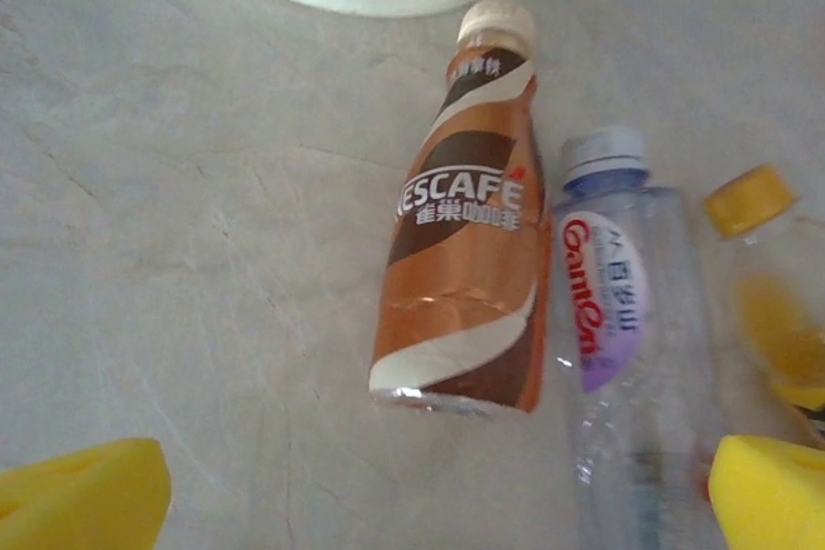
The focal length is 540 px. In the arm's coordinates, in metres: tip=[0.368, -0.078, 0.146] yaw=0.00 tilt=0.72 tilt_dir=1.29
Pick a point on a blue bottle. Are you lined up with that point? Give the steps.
Blue bottle: at (628, 325)
Spot straight below the gripper: (361, 423)
Gap right in the image ≈ 0.082 m
Gap up in the image ≈ 0.033 m
Image right, in the arm's axes = (cos(yaw), sin(yaw)) = (cos(0.00), sin(0.00)) = (1.000, 0.000)
Image up, in the arm's axes = (-sin(yaw), cos(yaw)) = (0.000, 1.000)
Move = gap right × image right + gap up × image up = 0.082 × (1.000, 0.000) + 0.033 × (0.000, 1.000) = (0.082, 0.033) m
New position = tip + move = (0.368, -0.078) + (0.082, 0.033) = (0.450, -0.045) m
Distance to move = √(0.082² + 0.033²) = 0.088 m
Lined up (within 0.02 m)? 0.088 ≥ 0.02, so no
